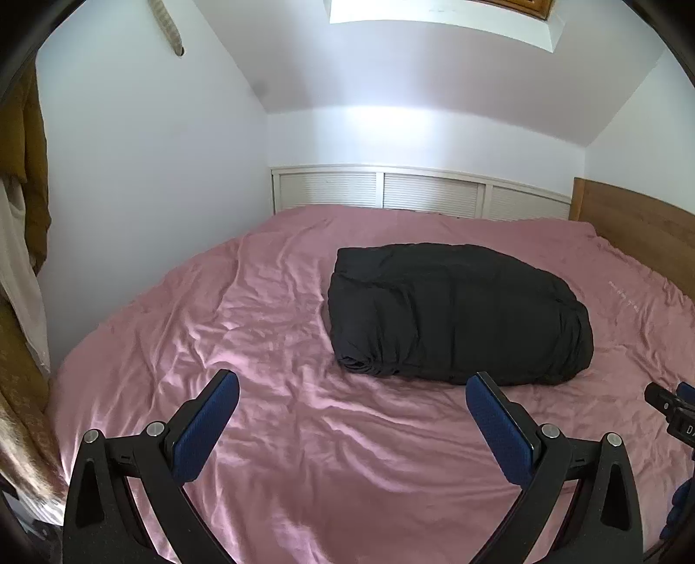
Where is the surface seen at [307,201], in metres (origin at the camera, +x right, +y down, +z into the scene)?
(-0.305, -0.644, 1.778)

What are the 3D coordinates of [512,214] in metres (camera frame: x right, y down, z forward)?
(1.074, -0.538, 1.518)

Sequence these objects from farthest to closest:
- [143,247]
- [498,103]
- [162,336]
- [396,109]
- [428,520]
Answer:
1. [396,109]
2. [498,103]
3. [143,247]
4. [162,336]
5. [428,520]

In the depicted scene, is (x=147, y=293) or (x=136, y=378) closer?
(x=136, y=378)

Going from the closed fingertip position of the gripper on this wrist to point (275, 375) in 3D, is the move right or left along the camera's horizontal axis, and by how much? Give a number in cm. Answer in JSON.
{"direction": "left", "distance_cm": 11.4}

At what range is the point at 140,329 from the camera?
0.419 metres

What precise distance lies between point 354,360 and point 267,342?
0.541 feet

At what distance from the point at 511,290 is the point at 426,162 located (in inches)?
55.27

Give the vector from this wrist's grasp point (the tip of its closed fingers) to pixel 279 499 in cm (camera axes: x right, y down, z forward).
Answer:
(-7.5, 17.6, 8.0)

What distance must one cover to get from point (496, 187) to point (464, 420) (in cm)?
164.3

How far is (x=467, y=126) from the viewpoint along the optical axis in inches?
51.51

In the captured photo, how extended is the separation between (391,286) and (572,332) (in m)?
0.315

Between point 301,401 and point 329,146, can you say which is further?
point 329,146

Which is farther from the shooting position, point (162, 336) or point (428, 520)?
point (162, 336)

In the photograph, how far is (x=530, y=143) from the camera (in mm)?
1242

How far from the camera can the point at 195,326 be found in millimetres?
469

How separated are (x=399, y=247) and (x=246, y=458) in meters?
0.444

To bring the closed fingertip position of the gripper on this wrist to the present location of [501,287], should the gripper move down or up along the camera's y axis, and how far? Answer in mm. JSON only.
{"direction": "up", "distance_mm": 46}

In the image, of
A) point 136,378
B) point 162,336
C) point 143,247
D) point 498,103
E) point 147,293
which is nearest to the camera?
point 136,378

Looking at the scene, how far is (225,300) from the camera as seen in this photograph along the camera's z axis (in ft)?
1.824

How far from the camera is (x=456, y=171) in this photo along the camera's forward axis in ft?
4.850

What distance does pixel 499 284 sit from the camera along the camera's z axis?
38.6cm

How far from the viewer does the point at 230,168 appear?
1.277 m

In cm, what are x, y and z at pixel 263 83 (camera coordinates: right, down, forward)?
(-54.4, -129.8, 120.4)

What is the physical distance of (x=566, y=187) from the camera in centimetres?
130.8

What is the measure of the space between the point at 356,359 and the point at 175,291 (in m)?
0.503

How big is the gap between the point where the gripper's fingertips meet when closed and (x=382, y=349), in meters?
0.230
